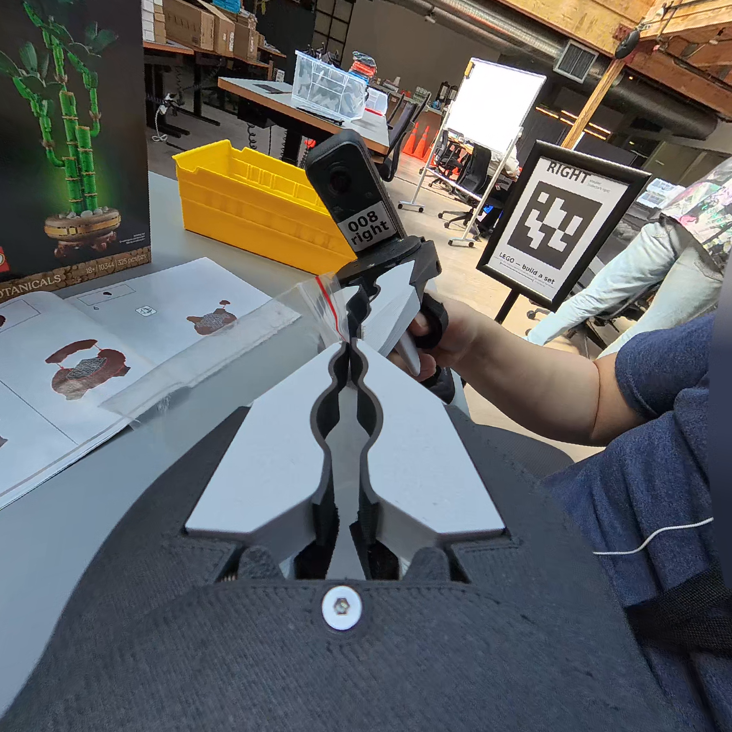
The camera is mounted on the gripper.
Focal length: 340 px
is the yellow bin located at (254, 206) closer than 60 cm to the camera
yep
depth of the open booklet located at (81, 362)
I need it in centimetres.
28.4 cm
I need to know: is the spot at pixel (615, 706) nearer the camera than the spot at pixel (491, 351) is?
yep
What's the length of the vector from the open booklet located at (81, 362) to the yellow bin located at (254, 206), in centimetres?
33.2 cm
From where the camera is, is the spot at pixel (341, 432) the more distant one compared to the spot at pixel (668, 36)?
nope
